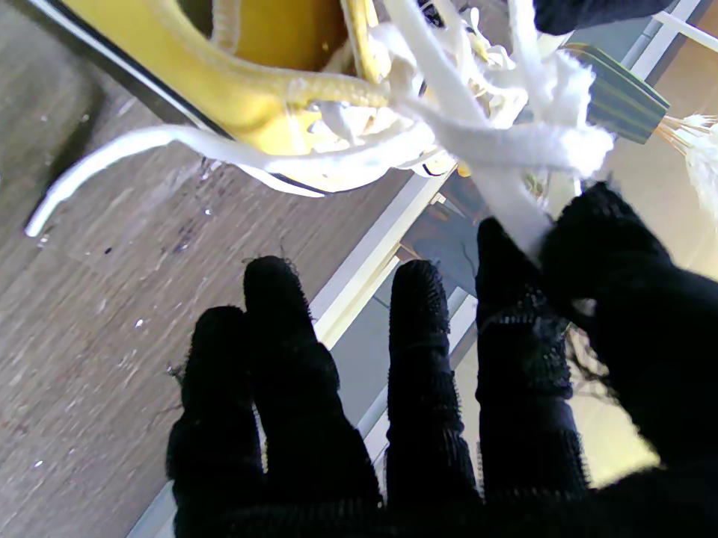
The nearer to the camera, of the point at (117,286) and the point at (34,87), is the point at (34,87).
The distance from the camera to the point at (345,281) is 524 mm.
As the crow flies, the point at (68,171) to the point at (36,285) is 50 mm.
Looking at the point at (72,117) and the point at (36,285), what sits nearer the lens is the point at (72,117).
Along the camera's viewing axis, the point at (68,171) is 143 mm out.
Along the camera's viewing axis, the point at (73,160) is 142 mm out.
